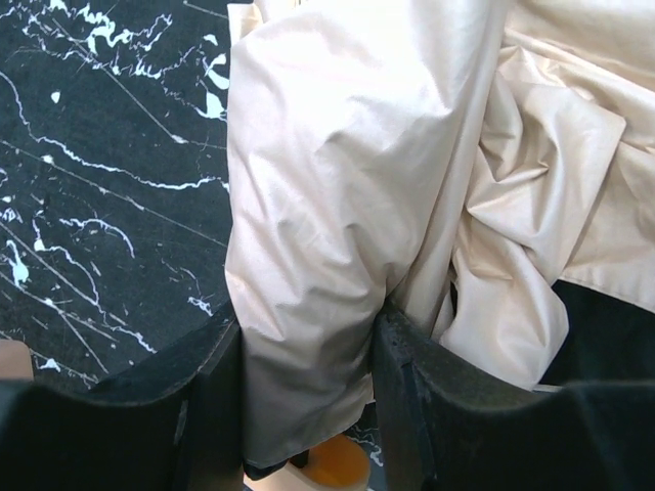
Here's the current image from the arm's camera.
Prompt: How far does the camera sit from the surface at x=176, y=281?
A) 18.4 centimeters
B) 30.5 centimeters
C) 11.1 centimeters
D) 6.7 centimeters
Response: A

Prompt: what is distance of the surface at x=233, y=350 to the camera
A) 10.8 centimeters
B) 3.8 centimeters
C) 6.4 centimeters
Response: A

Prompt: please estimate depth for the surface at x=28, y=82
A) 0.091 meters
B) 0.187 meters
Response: B

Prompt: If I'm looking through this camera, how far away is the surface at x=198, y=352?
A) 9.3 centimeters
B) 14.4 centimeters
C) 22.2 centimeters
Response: A

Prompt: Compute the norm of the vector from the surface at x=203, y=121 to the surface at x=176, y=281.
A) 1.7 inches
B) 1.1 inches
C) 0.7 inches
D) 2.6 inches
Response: D

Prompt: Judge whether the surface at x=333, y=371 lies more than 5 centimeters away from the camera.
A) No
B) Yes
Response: B

